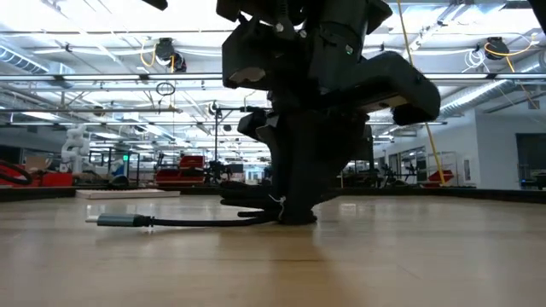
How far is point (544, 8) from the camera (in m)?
0.352
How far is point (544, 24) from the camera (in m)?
0.360
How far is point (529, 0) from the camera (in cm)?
35.9
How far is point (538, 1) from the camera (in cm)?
35.3
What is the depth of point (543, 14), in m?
0.356
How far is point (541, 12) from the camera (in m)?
0.356
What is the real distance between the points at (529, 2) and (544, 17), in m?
0.027
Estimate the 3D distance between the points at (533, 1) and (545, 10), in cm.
1.9
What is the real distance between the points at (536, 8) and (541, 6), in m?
0.006
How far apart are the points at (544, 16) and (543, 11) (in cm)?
0.7
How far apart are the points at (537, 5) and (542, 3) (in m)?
0.005
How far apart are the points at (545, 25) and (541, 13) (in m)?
0.017
